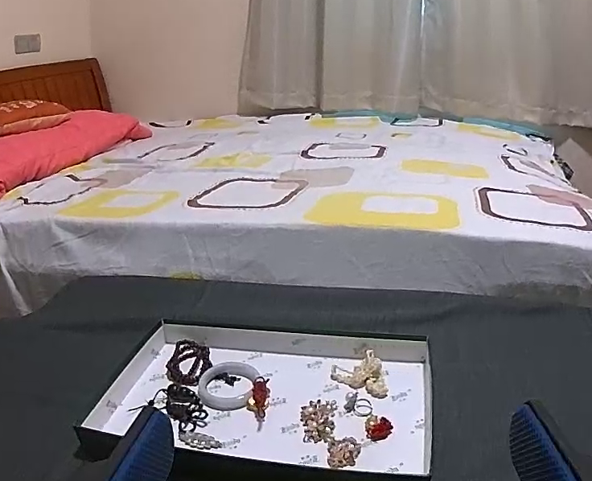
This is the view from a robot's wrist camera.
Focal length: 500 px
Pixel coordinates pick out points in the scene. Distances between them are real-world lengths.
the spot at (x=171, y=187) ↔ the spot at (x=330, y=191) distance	38.3 cm.
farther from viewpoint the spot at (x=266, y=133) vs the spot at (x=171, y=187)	The spot at (x=266, y=133).
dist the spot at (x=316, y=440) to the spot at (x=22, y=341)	46.3 cm.
